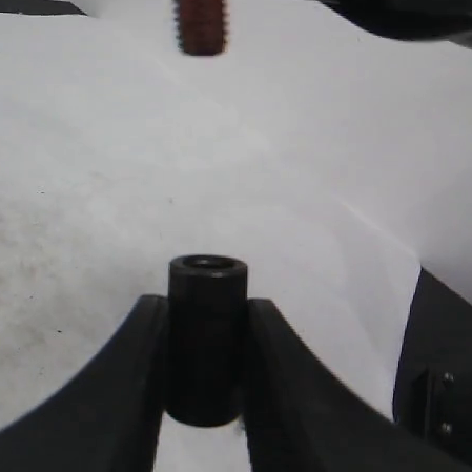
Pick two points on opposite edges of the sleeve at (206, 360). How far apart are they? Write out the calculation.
Real span ≈ 3.5 cm
Edge pixels: (206, 426), (208, 255)
Span in pixels = √((208 - 206)² + (426 - 255)²) = 171 px
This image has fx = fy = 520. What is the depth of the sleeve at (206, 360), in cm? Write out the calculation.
Distance = focal length · real span / span in pixels = 520 · 3.5 / 171 = 10.6 cm
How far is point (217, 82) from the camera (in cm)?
76.4
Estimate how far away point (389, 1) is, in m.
0.115
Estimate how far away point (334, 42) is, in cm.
67.1
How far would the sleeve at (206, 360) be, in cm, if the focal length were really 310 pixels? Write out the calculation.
Distance = focal length · real span / span in pixels = 310 · 3.5 / 171 = 6.3 cm
